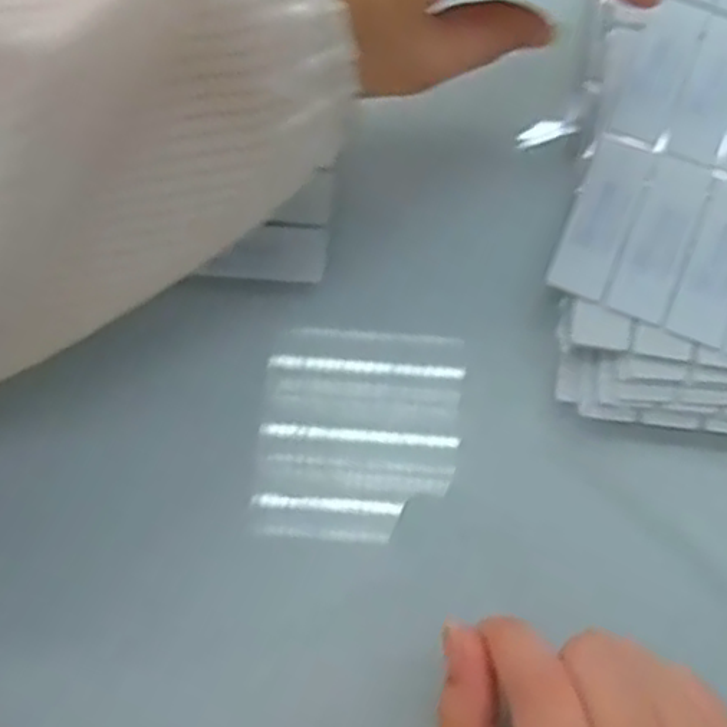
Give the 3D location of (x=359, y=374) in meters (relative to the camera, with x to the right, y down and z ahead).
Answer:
(0.000, 0.003, 0.345)

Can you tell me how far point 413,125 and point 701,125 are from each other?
10.5cm

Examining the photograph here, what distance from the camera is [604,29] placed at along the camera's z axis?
335 mm

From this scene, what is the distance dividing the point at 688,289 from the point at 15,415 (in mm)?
237

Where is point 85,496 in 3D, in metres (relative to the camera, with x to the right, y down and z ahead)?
(-0.099, 0.046, 0.351)

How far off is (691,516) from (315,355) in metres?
0.15

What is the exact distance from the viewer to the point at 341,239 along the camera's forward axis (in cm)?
33.4

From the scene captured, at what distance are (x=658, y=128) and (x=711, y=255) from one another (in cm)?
5.0

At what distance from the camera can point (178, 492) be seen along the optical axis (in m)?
0.35

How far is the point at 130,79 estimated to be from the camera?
225 mm

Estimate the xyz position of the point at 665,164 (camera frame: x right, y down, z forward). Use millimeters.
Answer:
(109, -72, 315)

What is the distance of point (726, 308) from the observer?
0.31 metres

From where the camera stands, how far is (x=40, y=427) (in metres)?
0.34

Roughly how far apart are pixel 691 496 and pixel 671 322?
64 millimetres

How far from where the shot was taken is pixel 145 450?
1.136 ft

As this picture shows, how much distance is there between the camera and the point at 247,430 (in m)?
0.35

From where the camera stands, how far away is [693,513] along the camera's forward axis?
0.32 metres

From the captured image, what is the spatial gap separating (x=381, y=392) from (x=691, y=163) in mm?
141
